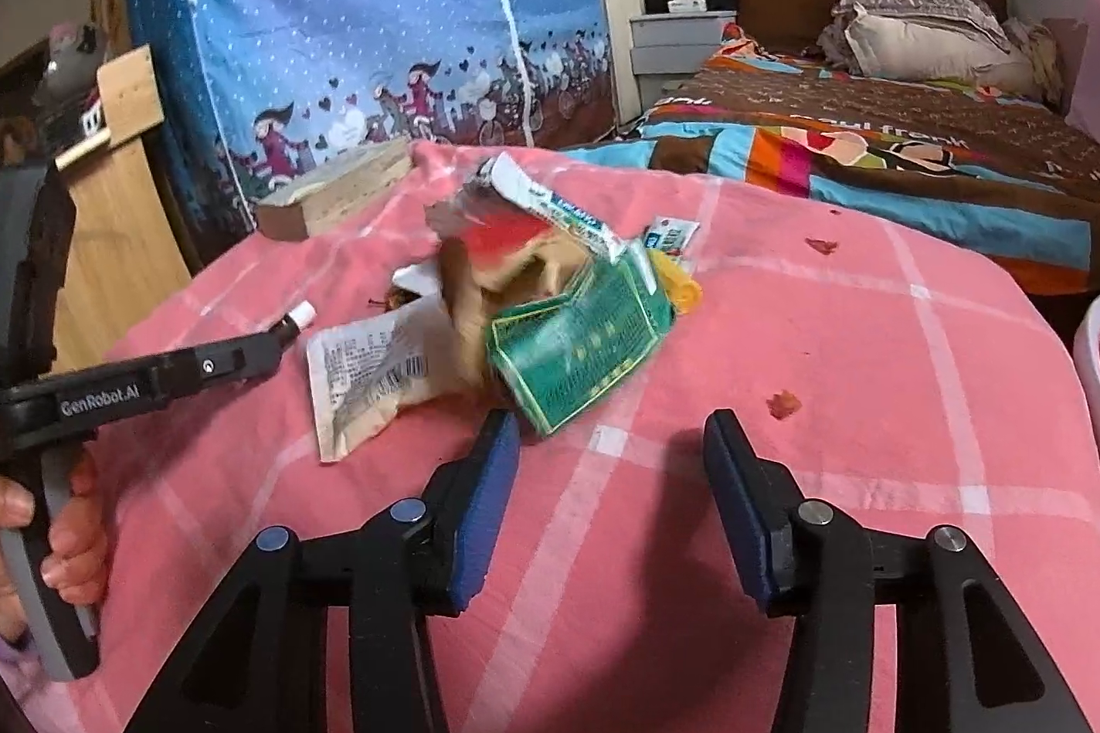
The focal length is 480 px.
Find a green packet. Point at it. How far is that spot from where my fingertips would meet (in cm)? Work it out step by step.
Where the fingertips would meet: at (607, 429), depth ≈ 12.9 cm
Green packet: at (559, 352), depth ≈ 12.9 cm
Ahead = object depth − fingertip depth = 12.9 − 12.9 = 0.0 cm
Right of the fingertips ≈ -1.3 cm
Down from the fingertips ≈ -2.2 cm
Straight-line distance = √(ahead² + right² + down²) = √(0.0² + (-1.3)² + (-2.2)²) = 2.6 cm
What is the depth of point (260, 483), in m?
0.130
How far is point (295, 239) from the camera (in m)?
0.308
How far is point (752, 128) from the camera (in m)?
0.544
